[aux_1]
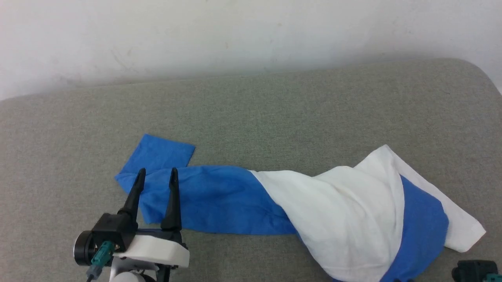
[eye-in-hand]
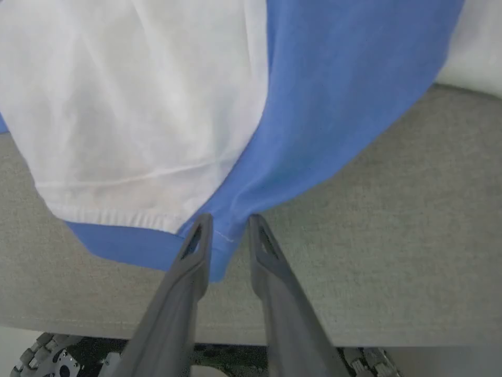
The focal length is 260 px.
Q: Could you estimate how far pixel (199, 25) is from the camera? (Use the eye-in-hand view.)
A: 11.7 centimeters.
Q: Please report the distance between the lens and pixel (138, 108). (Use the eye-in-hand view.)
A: 12.5 centimeters.
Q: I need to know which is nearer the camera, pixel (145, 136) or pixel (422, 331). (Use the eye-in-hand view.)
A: Pixel (145, 136).
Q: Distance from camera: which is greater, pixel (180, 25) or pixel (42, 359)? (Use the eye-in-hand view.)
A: Pixel (42, 359).
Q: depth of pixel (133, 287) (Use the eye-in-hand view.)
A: 17.7 centimeters.
